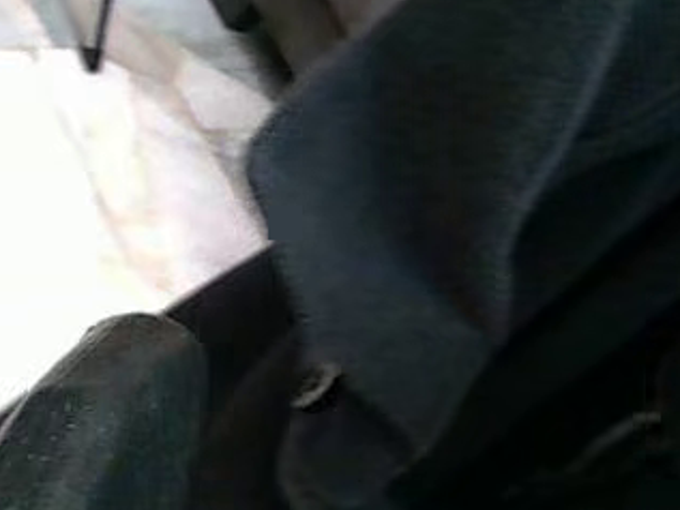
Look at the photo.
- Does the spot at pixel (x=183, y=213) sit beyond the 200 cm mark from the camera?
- No.
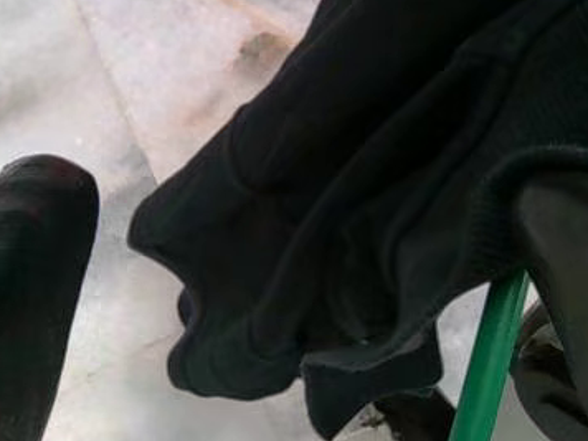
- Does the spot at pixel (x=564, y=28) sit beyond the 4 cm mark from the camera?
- Yes.
